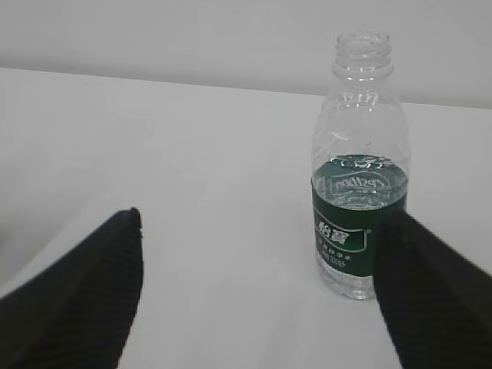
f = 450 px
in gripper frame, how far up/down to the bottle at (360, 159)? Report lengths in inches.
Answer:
Down: 1.8 inches
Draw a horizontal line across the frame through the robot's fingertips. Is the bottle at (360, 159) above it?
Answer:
Yes
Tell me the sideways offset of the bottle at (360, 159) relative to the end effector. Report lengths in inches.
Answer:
Right: 2.4 inches
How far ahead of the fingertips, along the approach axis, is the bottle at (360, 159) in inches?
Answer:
4.8 inches
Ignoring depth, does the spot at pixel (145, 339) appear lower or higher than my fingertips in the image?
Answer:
Lower
